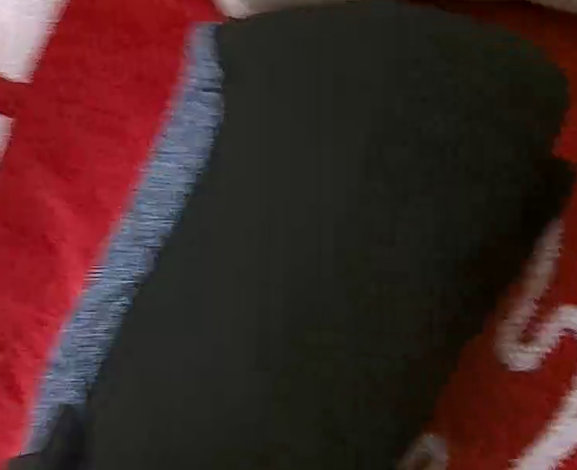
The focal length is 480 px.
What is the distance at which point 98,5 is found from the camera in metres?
0.217

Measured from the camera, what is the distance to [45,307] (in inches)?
10.91

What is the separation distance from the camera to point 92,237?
0.265 meters

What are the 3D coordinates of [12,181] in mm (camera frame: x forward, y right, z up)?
(242, -152, 34)

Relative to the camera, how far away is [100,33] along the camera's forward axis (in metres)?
0.225

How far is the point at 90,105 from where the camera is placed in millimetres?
239

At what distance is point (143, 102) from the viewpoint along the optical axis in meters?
0.243

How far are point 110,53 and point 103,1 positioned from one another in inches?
1.13

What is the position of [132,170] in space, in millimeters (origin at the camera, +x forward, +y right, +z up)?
(254, -83, 36)

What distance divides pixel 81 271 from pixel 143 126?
0.096 metres

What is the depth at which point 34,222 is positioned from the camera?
257mm

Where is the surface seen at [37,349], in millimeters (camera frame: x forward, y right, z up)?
(283, -164, -73)

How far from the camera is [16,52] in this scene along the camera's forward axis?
21.3 cm

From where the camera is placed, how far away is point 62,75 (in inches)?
9.00

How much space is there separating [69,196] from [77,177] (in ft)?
0.042
